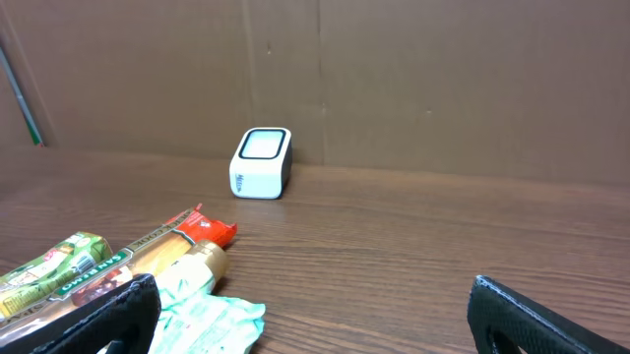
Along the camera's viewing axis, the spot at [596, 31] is 45.4 cm out.
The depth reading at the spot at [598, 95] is 48.4 cm.
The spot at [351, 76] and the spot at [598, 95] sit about 38.2 cm from each other.
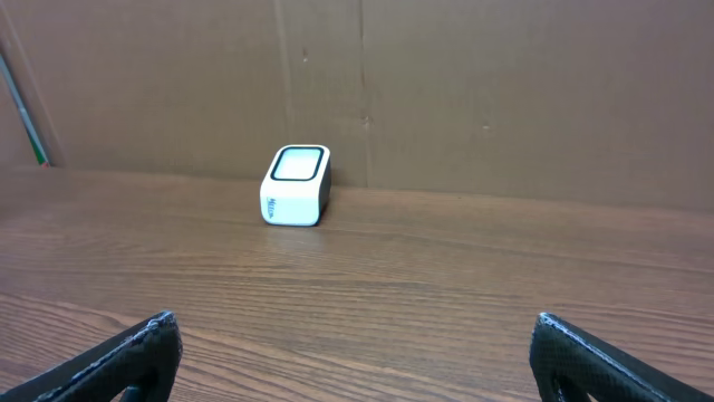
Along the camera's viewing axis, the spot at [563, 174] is 55.5 cm out.
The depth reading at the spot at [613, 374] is 6.5 cm.
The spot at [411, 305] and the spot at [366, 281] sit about 6.1 cm from each other.
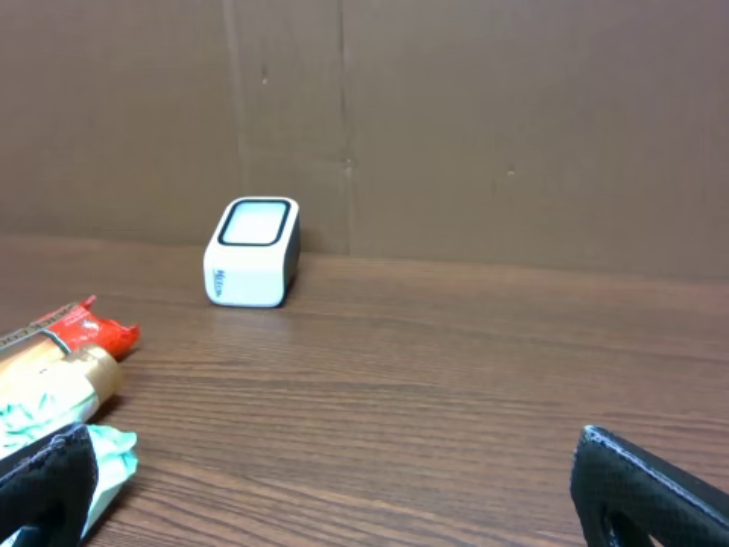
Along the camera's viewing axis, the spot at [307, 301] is 54.5 cm out.
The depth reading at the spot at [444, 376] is 42.4 cm.
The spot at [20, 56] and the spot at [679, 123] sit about 83.2 cm from each other.
